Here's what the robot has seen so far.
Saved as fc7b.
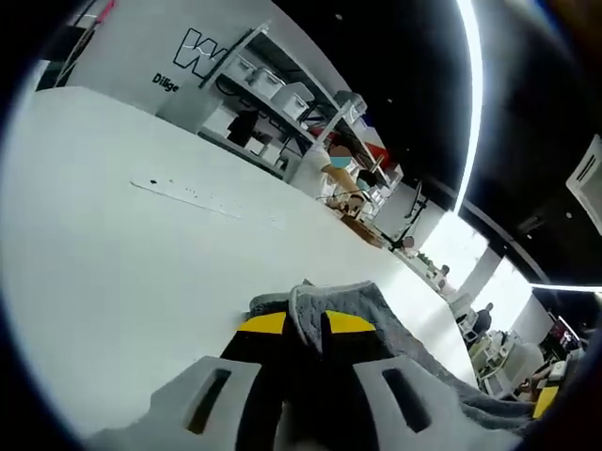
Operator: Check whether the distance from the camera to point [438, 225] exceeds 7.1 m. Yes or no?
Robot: no
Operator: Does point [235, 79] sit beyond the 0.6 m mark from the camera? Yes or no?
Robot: yes
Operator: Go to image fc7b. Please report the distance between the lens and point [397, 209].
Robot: Looking through the camera, point [397, 209] is about 5.2 m away.
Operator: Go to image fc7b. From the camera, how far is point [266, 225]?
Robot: Point [266, 225] has a depth from the camera of 0.3 m.
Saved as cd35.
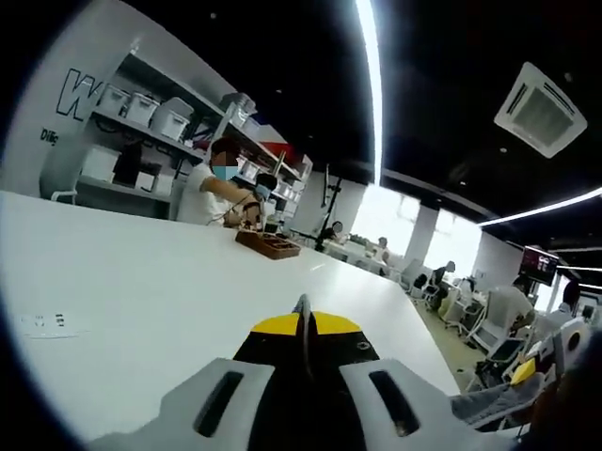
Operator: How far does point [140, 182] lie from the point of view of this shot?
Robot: From the viewpoint of this photo, point [140, 182] is 1.5 m away.
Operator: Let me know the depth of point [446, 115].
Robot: Relative to the camera, point [446, 115] sits at a depth of 1.9 m.
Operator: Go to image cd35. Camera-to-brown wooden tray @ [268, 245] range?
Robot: The distance between the lens and the brown wooden tray @ [268, 245] is 0.9 m.
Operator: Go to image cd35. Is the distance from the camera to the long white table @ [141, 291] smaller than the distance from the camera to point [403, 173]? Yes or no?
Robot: yes
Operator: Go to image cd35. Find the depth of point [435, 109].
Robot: The depth of point [435, 109] is 1.9 m.
